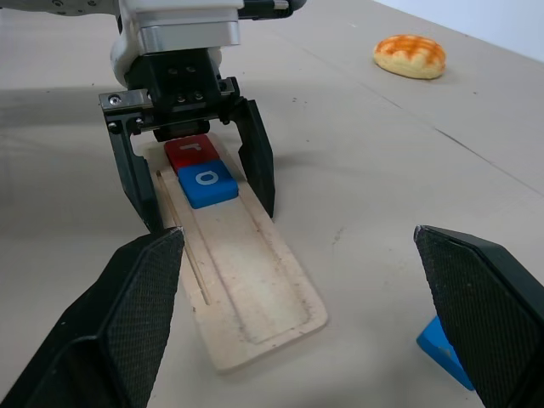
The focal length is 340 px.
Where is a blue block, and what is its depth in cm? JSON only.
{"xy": [208, 184], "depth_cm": 21.4}
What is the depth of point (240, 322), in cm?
15.9
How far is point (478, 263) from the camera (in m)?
0.071
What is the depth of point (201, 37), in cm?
14.1
